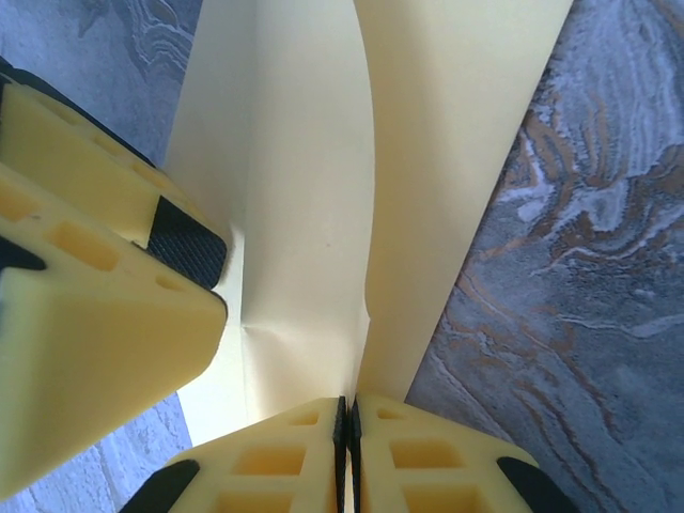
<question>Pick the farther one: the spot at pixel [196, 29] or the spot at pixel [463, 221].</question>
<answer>the spot at pixel [196, 29]</answer>
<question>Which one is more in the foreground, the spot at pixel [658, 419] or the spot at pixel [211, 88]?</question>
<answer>the spot at pixel [658, 419]</answer>
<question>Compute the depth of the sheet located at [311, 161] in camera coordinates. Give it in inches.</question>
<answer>3.9 inches</answer>
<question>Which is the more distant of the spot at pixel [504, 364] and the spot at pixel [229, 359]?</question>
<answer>the spot at pixel [229, 359]</answer>
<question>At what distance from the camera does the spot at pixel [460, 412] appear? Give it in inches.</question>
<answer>3.4 inches</answer>
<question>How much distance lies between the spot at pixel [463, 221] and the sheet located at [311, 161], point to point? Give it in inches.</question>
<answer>1.5 inches</answer>
